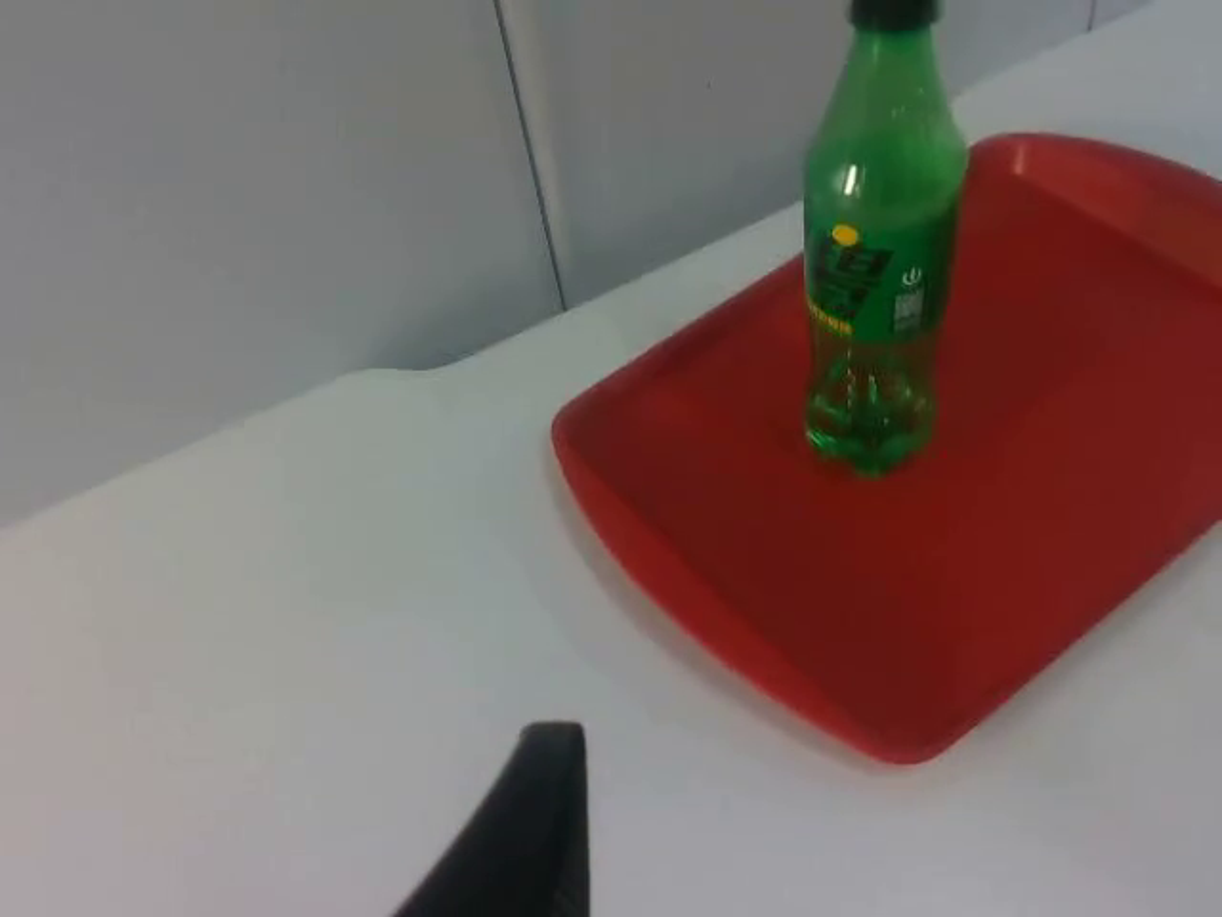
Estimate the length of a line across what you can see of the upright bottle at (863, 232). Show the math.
Actual size ~ 6.0 cm
Endpoints: (804, 225), (956, 244)
Size in the image = sqrt((956 - 804)**2 + (244 - 225)**2) = 153 px
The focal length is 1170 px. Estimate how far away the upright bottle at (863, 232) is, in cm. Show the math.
Distance = focal length * actual size / size in the image = 1170 * 6.0 / 153 = 45.9 cm
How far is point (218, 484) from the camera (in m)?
0.62
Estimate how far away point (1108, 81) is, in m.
0.75
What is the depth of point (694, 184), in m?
0.70
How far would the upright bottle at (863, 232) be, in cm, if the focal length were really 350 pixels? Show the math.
Distance = focal length * actual size / size in the image = 350 * 6.0 / 153 = 13.7 cm
